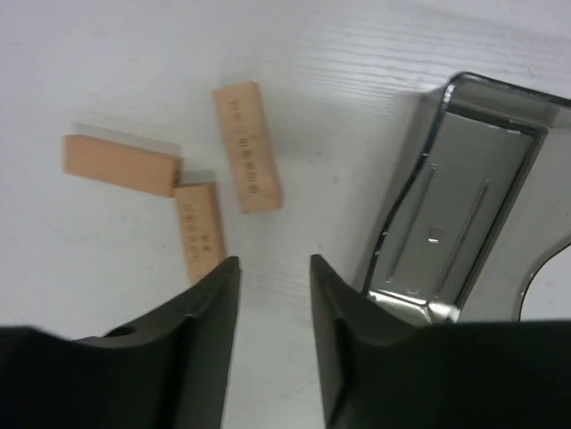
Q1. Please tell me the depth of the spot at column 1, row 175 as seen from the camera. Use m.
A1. Roughly 0.251 metres

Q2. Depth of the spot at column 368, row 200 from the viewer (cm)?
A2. Roughly 21.7 centimetres

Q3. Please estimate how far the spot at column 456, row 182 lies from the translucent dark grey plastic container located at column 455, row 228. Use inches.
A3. Roughly 1.1 inches

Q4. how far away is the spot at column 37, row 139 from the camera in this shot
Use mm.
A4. Roughly 238 millimetres

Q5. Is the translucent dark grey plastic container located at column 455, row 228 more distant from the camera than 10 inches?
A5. No

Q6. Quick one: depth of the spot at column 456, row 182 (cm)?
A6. Roughly 20.6 centimetres

